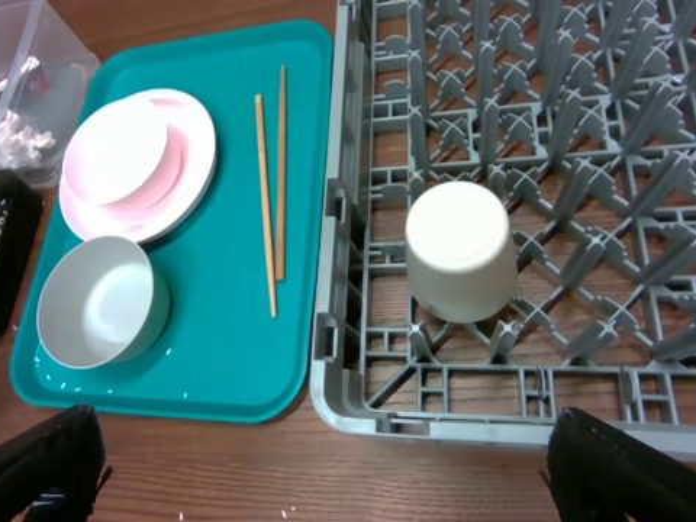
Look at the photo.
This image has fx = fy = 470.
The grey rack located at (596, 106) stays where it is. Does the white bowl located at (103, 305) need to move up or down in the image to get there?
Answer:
Up.
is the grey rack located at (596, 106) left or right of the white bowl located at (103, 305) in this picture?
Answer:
Right.
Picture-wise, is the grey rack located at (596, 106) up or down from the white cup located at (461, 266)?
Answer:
Up.
